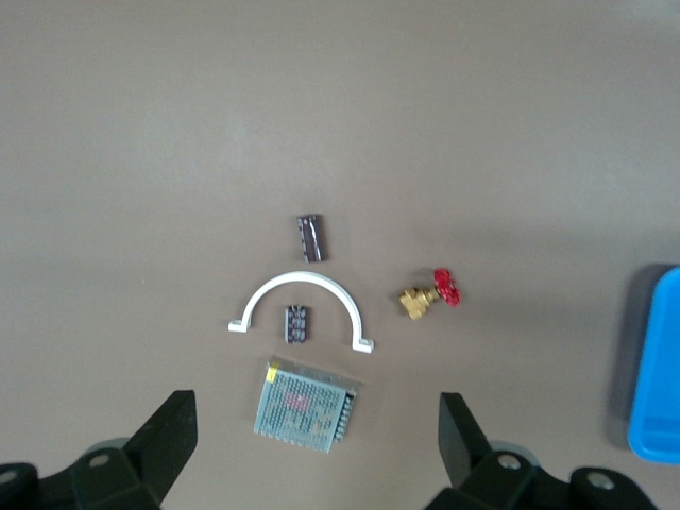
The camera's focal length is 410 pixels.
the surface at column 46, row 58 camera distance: 547 mm
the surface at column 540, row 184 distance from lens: 524 mm
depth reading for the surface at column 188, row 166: 555 mm
